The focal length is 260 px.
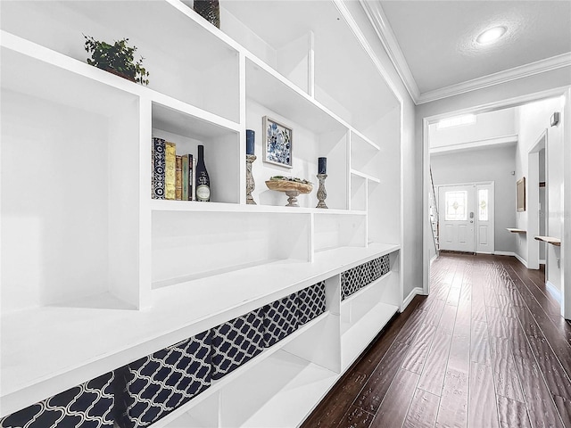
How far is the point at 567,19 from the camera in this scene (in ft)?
6.97

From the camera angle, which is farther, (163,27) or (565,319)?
(565,319)

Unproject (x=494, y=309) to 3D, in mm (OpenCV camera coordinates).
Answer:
(2233, 1024, 2826)

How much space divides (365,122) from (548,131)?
9.73ft

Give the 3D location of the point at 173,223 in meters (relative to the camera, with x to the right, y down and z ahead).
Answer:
(-0.51, 0.04, 1.21)

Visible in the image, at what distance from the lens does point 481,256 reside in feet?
21.7

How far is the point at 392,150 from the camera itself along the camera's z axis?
280 cm

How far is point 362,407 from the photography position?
142cm

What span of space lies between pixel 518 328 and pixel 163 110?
10.5 ft

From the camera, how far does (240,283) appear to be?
1180 millimetres

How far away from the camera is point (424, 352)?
1977 mm

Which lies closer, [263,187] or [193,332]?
[193,332]

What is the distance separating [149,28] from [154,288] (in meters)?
1.02

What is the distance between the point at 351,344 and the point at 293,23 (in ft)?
7.16

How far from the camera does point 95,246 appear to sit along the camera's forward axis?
3.14ft

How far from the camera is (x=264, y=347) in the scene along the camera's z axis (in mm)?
1159

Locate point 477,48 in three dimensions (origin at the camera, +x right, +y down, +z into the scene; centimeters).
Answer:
(182, -157, 251)

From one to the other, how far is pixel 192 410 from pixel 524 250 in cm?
714

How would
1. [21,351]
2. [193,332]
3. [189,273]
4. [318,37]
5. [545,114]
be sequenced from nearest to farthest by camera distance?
[21,351]
[193,332]
[189,273]
[318,37]
[545,114]

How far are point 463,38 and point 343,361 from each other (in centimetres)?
287

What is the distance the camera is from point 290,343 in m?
1.79

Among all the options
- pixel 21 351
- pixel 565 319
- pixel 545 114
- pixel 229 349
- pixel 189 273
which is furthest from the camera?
pixel 545 114

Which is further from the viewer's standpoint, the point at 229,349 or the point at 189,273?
the point at 189,273
